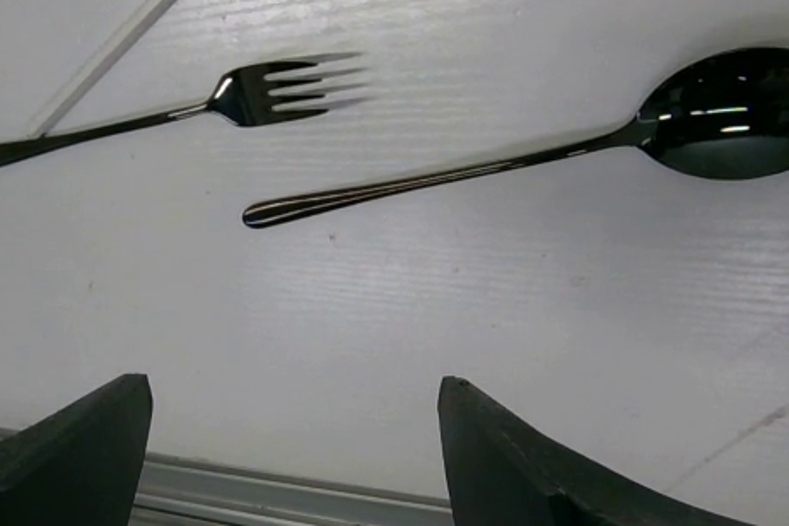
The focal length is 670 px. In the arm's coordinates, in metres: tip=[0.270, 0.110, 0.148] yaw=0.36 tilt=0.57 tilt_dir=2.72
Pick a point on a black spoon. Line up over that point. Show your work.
Black spoon: pixel (748, 113)
Spot straight below the gripper: (448, 207)
Error right in the picture ≈ 0.088 m
Error up in the picture ≈ 0.047 m
Picture right, in the arm's axes = (cos(yaw), sin(yaw)) = (cos(0.36), sin(0.36)) = (0.936, 0.352)
Picture up, in the arm's axes = (-sin(yaw), cos(yaw)) = (-0.352, 0.936)
Move = error right × picture right + error up × picture up = 0.088 × (0.936, 0.352) + 0.047 × (-0.352, 0.936) = (0.066, 0.075) m
Goal = tip + move = (0.270, 0.110) + (0.066, 0.075) = (0.336, 0.185) m
Length of the move = √(0.066² + 0.075²) = 0.100 m
Lined up before the move (within 0.02 m)? 0.100 ≥ 0.02, so no
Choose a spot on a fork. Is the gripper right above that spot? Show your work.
Fork: pixel (246, 98)
Spot straight below the gripper: (448, 207)
Error right in the picture ≈ -0.084 m
Error up in the picture ≈ 0.036 m
Picture right, in the arm's axes = (cos(yaw), sin(yaw)) = (cos(0.36), sin(0.36)) = (0.936, 0.352)
Picture up, in the arm's axes = (-sin(yaw), cos(yaw)) = (-0.352, 0.936)
Move = error right × picture right + error up × picture up = -0.084 × (0.936, 0.352) + 0.036 × (-0.352, 0.936) = (-0.091, 0.004) m
Goal = tip + move = (0.270, 0.110) + (-0.091, 0.004) = (0.179, 0.114) m
Length of the move = √((-0.091)² + 0.004²) = 0.091 m
Lined up (within 0.02 m)? 0.091 ≥ 0.02, so no
